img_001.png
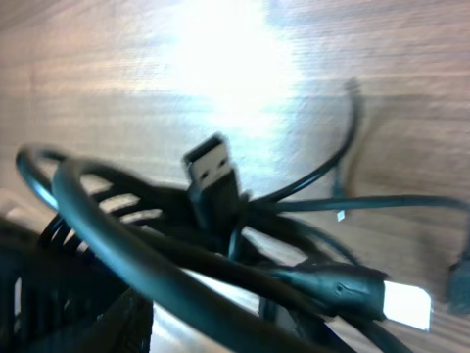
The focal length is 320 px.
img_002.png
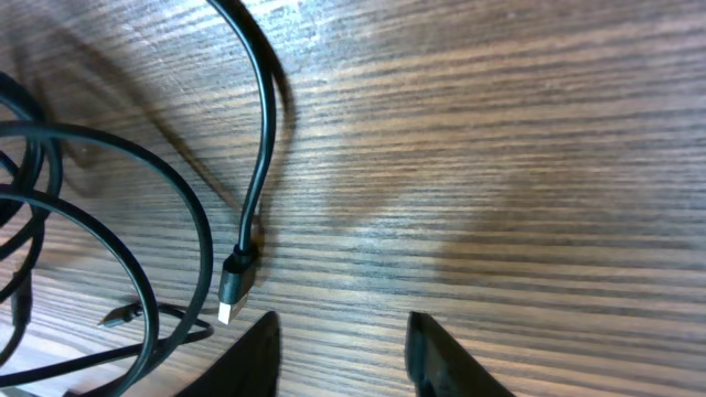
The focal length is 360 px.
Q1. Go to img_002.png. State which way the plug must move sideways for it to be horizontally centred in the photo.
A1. Right

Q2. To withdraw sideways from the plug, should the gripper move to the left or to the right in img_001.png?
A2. Left

